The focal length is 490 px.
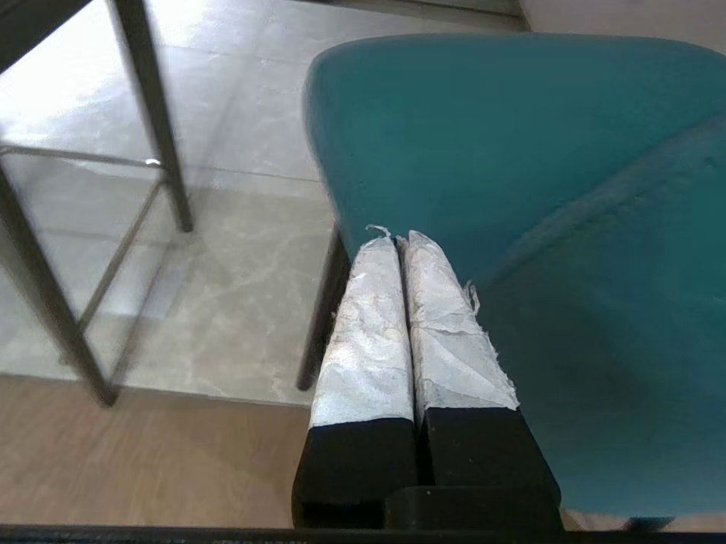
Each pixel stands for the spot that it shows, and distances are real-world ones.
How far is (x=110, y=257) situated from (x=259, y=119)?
0.608 m

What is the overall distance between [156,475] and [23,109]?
1101 millimetres

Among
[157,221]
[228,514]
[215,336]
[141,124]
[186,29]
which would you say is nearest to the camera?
[228,514]

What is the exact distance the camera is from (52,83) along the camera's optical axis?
1.398m

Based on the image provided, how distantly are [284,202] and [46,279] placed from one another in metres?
0.666

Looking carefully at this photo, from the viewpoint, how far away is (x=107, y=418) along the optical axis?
0.797m

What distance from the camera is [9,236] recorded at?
510mm

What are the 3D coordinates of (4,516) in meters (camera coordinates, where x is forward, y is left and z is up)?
(0.688, 0.514, -0.351)

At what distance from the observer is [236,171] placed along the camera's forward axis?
1.247 metres

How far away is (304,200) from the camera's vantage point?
47.59 inches

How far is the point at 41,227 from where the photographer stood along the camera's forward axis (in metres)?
1.040

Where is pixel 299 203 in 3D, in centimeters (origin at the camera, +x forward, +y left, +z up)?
(119.8, 15.3, 16.5)

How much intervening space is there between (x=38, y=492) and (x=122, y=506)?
12.5cm

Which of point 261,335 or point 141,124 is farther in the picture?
point 141,124

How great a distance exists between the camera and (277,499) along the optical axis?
75.4cm

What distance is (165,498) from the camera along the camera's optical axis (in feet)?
2.405

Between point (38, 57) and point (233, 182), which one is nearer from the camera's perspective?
point (233, 182)

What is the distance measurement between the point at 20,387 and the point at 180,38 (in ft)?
4.260

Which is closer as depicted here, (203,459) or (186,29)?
(203,459)

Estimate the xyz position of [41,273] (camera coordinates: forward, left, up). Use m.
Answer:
(0.568, 0.376, -0.002)

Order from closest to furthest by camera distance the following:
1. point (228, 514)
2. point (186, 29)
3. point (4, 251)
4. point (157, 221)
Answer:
1. point (4, 251)
2. point (228, 514)
3. point (157, 221)
4. point (186, 29)

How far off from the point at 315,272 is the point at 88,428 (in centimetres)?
50.8

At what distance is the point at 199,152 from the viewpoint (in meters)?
1.284
